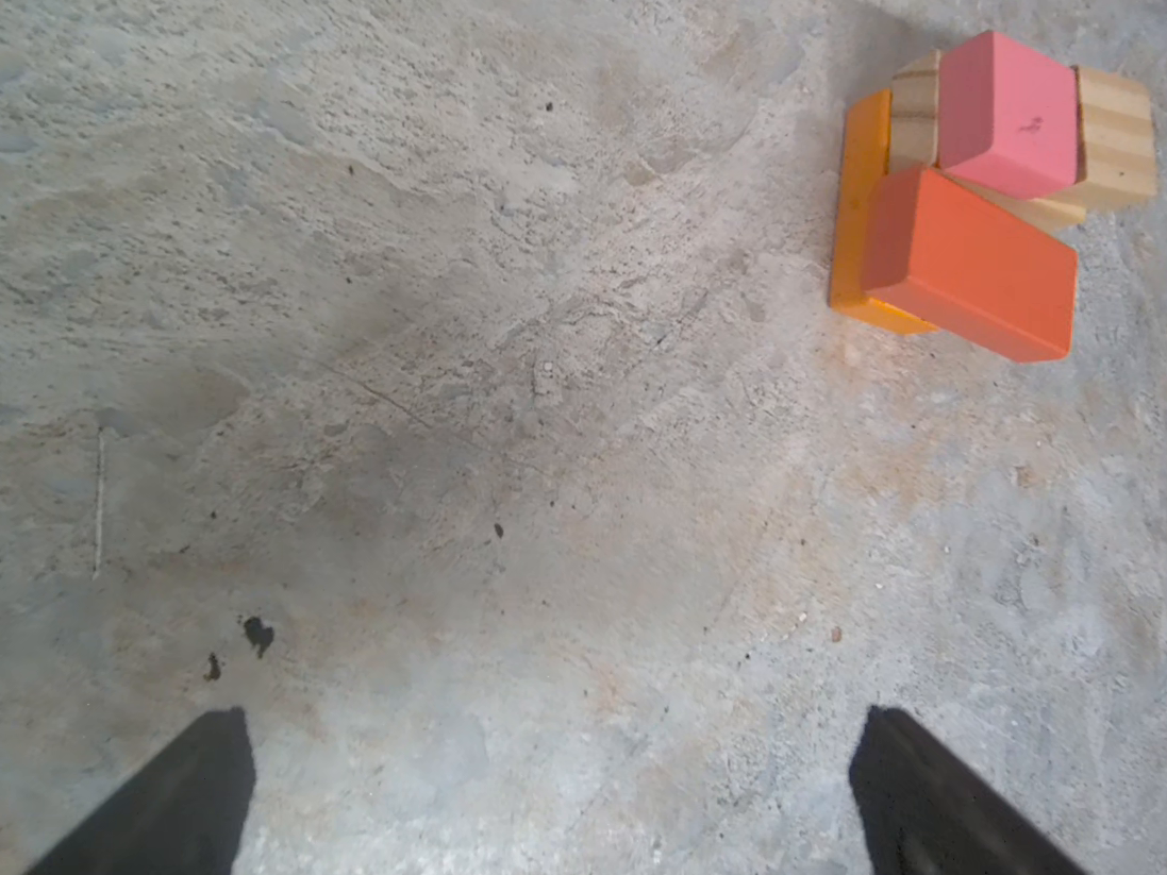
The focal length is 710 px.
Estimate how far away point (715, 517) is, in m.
0.177
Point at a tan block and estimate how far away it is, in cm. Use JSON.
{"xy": [1117, 124], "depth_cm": 18.6}
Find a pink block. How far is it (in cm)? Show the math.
Pixel: (1011, 94)
Endpoints: (938, 115), (1078, 115)
Span in pixels = 1078 − 938 = 140 px
True span ≈ 3.5 cm
Distance = focal length × true span ÷ span in pixels = 710 × 3.5 ÷ 140 = 17.8 cm
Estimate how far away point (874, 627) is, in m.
0.194
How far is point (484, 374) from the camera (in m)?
0.156
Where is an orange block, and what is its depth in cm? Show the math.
Pixel: (962, 266)
Endpoints: (947, 329), (999, 207)
Span in pixels = √((999 − 947)² + (329 − 207)²) = 133 px
True span ≈ 3.2 cm
Distance = focal length × true span ÷ span in pixels = 710 × 3.2 ÷ 133 = 17.1 cm
